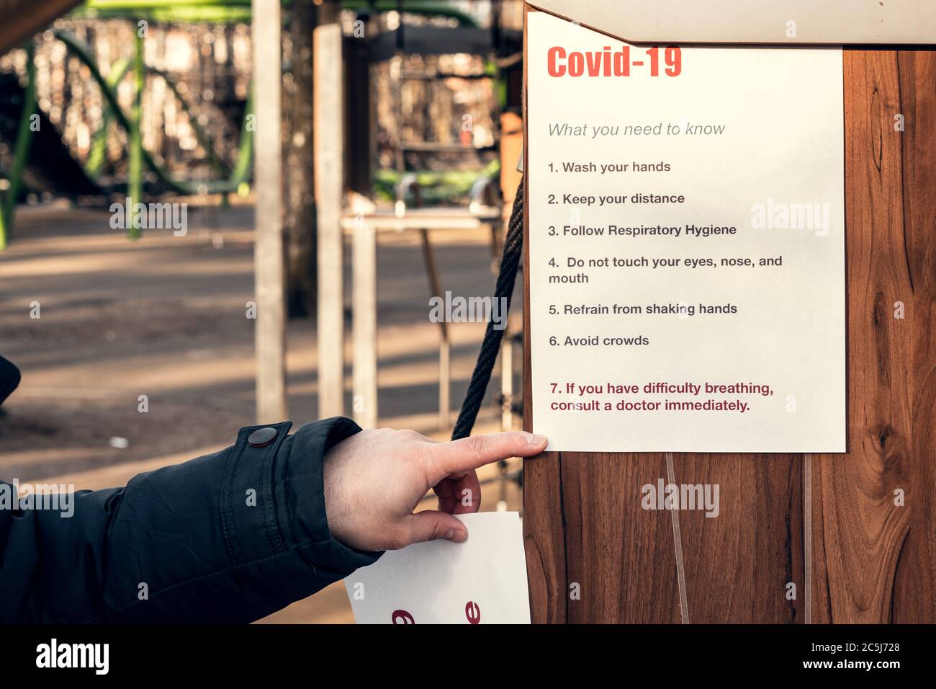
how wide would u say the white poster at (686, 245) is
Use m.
0.21 m
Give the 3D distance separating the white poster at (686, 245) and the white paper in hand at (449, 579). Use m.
0.28 m
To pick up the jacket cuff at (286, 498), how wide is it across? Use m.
0.10 m
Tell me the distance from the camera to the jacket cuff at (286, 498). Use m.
1.25 m
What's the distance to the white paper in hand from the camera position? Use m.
1.27 m
